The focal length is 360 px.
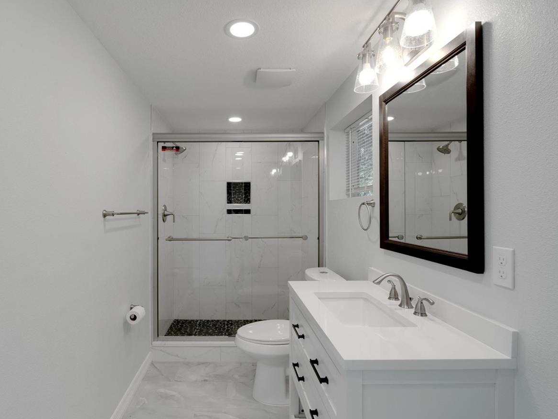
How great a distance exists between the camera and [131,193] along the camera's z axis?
7.91 ft

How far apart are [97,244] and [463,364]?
65.5 inches

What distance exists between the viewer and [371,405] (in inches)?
39.9

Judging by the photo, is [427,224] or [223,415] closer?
[427,224]

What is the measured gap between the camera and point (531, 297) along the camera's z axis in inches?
41.0

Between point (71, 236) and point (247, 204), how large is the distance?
1.90 m

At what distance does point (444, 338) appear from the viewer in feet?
4.04

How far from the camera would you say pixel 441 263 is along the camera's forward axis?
143 cm

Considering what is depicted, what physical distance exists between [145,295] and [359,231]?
1725 mm

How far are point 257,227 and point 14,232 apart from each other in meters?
2.30

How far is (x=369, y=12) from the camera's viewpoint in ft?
5.54

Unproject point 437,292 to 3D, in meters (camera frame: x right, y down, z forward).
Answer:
(0.62, 0.33, 1.49)

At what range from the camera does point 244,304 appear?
3.36 meters

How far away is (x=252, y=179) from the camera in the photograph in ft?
10.8

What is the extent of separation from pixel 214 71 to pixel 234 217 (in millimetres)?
1384

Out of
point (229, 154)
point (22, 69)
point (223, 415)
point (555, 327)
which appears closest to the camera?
point (555, 327)

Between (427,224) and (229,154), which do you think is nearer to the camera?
(427,224)

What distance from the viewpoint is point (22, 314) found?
3.77ft

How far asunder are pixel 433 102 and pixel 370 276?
1037mm

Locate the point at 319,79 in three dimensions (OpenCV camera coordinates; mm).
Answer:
(274, -913, 2551)

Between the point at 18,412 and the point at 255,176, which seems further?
the point at 255,176

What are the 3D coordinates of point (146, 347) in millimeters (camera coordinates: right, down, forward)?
(-1086, 1123, 2829)

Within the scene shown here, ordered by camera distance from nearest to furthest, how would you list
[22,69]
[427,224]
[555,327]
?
[555,327], [22,69], [427,224]
